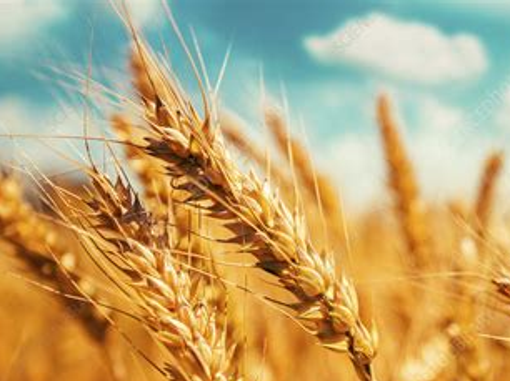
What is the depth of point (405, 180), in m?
0.550
